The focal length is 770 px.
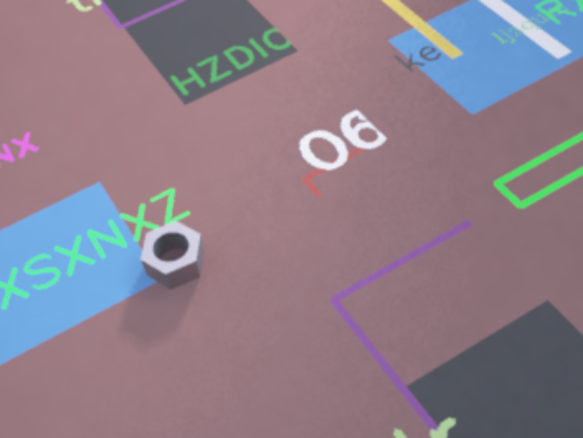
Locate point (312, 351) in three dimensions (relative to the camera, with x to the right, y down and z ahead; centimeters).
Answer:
(0.9, 5.6, 32.8)

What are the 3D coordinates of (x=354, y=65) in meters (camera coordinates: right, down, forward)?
(0.034, -0.085, 0.434)

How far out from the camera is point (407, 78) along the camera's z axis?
1.395 ft

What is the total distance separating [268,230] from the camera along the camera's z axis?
1.208 ft

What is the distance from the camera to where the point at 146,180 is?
39.2 cm

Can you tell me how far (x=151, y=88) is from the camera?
17.08 inches

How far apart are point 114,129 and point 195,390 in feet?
0.538

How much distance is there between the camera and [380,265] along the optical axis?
353 millimetres

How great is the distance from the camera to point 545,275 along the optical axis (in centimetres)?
34.5

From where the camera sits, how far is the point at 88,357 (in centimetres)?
33.2

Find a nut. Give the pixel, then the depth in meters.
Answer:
(167, 243), 0.360 meters

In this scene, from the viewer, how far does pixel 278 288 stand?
34.8 centimetres
